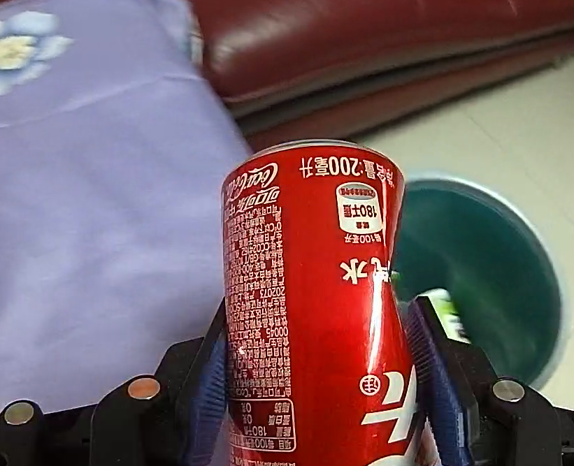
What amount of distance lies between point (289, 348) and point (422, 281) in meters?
0.462

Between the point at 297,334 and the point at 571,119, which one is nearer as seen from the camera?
the point at 297,334

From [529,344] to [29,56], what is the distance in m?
0.561

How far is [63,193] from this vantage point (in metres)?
0.261

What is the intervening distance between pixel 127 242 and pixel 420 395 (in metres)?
0.205

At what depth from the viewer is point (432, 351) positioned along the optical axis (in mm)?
90

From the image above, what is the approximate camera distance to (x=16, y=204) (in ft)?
0.823

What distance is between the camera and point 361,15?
0.593 m

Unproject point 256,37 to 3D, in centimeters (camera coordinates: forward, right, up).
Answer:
(53.6, -4.4, 26.1)

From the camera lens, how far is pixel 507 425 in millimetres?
65

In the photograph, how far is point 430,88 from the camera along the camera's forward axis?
0.854 meters

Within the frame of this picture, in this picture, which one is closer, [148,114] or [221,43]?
[148,114]

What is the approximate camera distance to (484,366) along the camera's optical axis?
0.269 feet

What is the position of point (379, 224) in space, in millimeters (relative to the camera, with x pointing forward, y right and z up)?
(100, 22, 2)

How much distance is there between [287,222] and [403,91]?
0.799 m

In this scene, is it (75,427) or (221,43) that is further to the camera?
(221,43)

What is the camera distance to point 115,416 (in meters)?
0.068

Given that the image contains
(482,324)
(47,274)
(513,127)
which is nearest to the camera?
(47,274)

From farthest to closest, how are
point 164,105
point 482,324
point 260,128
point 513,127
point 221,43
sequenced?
point 513,127, point 260,128, point 221,43, point 482,324, point 164,105

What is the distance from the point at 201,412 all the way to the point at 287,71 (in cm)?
55.5

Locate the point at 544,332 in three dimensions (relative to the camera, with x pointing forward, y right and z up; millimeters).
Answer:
(345, 238, -98)

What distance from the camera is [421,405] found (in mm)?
92
